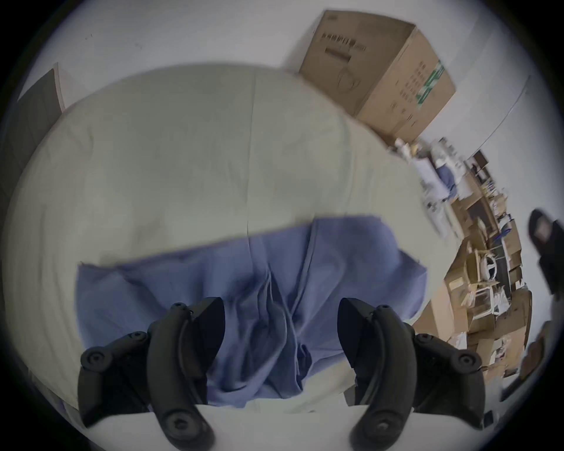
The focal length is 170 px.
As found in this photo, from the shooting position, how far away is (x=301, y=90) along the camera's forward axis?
493 millimetres

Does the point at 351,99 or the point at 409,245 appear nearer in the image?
the point at 409,245

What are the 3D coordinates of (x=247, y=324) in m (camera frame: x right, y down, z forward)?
(-0.033, 0.092, 0.137)

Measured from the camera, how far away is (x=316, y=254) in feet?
0.631

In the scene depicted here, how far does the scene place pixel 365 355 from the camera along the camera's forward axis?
61mm

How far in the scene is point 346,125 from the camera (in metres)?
0.434

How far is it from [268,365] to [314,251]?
0.439 ft

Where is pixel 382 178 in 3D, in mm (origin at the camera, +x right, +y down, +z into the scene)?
(244, -118, 350)

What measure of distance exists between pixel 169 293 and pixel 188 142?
8.55 inches

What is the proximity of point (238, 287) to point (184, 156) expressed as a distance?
0.633 ft

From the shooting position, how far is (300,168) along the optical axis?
0.258 meters

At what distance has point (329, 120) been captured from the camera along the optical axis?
40.6 cm

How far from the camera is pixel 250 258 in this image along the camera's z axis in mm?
166

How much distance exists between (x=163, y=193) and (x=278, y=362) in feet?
0.740

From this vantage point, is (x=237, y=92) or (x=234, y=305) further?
(x=237, y=92)

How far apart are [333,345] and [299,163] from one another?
0.868 feet

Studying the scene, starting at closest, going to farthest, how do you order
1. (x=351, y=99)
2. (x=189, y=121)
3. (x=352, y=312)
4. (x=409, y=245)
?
1. (x=352, y=312)
2. (x=189, y=121)
3. (x=409, y=245)
4. (x=351, y=99)

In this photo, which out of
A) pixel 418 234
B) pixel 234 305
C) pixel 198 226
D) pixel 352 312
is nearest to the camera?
pixel 352 312

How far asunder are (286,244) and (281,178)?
0.102m

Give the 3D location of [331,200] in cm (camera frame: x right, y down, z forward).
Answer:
(7.6, -4.0, 24.9)

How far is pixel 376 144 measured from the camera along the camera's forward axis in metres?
0.460

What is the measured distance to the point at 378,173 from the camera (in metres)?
0.354

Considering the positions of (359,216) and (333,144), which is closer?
(359,216)
